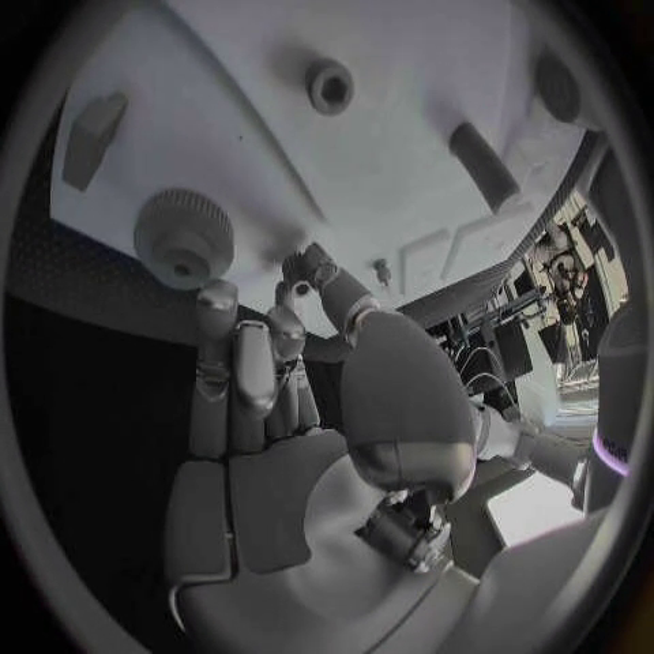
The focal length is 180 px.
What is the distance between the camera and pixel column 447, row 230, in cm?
14.0 centimeters.
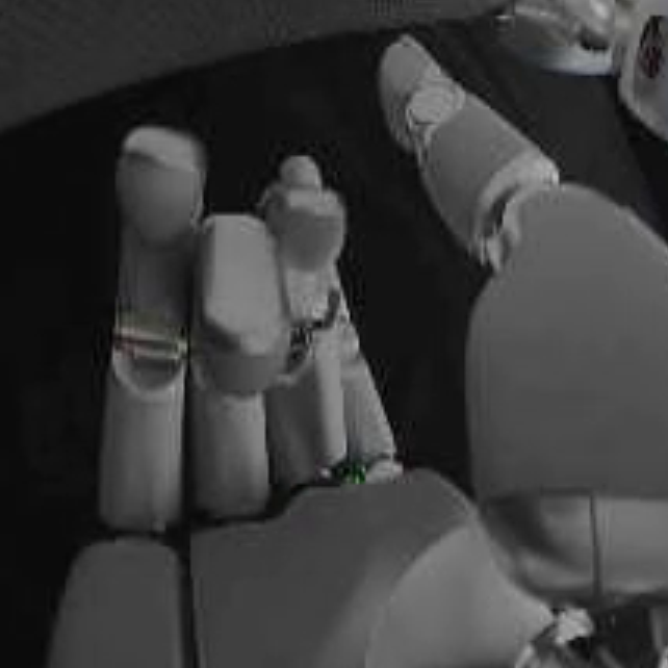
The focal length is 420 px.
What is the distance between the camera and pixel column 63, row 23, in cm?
17.7 centimeters.
